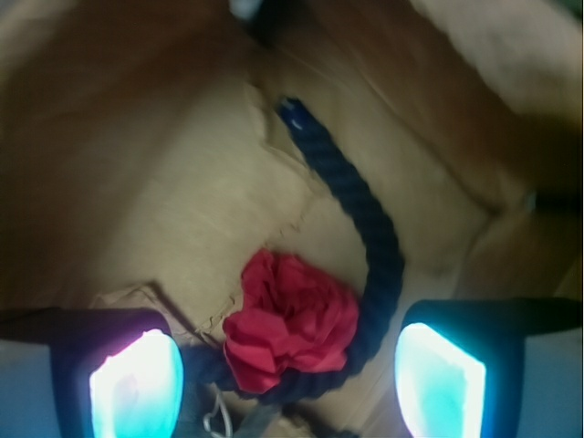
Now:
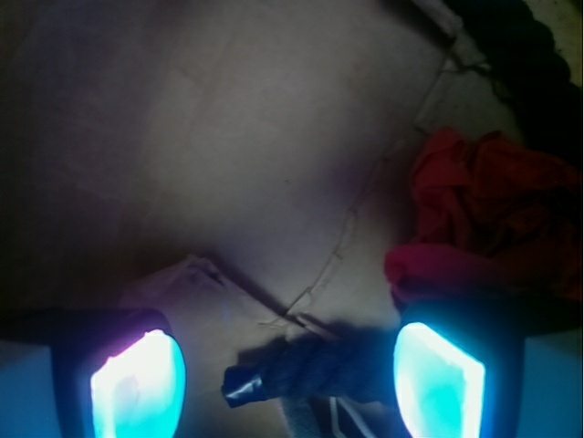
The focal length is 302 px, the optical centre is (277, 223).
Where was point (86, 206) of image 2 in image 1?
[87, 244]
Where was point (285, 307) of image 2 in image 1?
[194, 326]
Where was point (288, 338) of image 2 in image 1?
[190, 345]
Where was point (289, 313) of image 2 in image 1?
[196, 331]
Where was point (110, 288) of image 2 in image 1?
[89, 296]
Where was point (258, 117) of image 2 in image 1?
[195, 209]
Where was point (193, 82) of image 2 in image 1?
[162, 185]
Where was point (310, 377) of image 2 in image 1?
[193, 368]
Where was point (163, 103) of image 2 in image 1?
[143, 194]
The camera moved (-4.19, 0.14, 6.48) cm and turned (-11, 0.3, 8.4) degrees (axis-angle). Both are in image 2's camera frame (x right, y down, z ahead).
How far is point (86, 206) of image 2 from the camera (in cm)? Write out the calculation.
In image 1: (87, 244)
Lens distortion: too large to triangulate
Depth ~ 9.0 cm
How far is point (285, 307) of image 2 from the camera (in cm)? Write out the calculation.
In image 1: (194, 326)
Lens distortion: small
Without the rotation = (194, 326) rotated by (11, -0.3, -8.4) degrees = (207, 275)
Disparity in x = 207 - 285 = -78 px
Pixels from centre = 207 - 277 = -70 px
Depth = (focal length * move right - pixels from centre * move ahead) / disparity = (302 * (-4.19) - (-70) * 6.48) / (-78) = (-1265.38 - (-453.6)) / (-78) = -811.78 / (-78) = 10.4 cm
